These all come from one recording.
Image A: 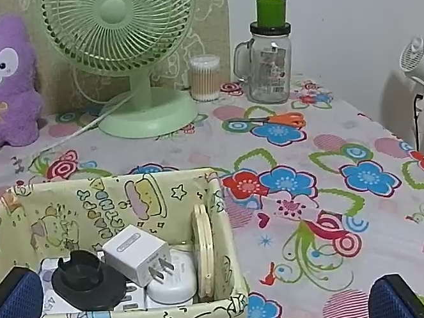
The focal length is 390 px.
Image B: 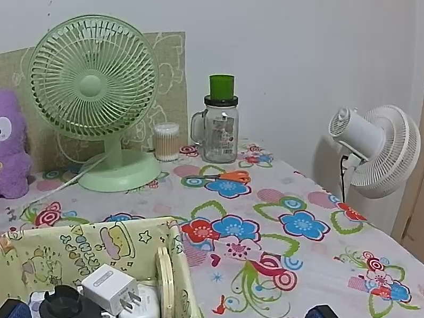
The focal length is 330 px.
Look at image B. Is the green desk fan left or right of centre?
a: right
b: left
b
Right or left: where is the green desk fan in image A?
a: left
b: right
a
